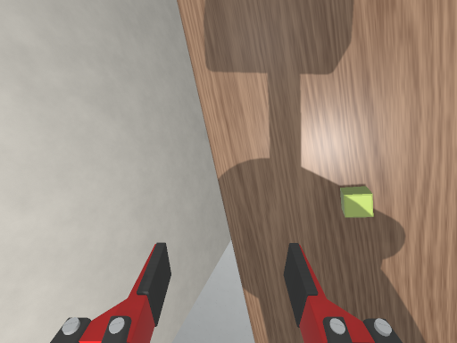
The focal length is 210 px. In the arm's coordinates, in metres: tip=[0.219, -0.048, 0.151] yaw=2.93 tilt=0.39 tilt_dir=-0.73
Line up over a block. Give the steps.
Block: at (356, 202)
Where the gripper would land: (260, 196)
Offset right in the image ≈ 0.071 m
Offset up in the image ≈ 0.013 m (measured in the arm's xy plane; from this camera angle, the point appears below the landing spot)
Image right, in the arm's axes = (cos(yaw), sin(yaw)) = (cos(2.93), sin(2.93)) = (-0.978, 0.210)
Image up, in the arm's axes = (-sin(yaw), cos(yaw)) = (-0.210, -0.978)
Move = offset right · image right + offset up · image up = 0.071 · (-0.978, 0.210) + 0.013 · (-0.210, -0.978) = (-0.072, 0.002) m
New position = tip + move = (0.219, -0.048) + (-0.072, 0.002) = (0.147, -0.046) m
Distance to move = √((-0.072)² + 0.002²) = 0.072 m
Lined up before moving (within 0.02 m)? 0.072 ≥ 0.02, so no
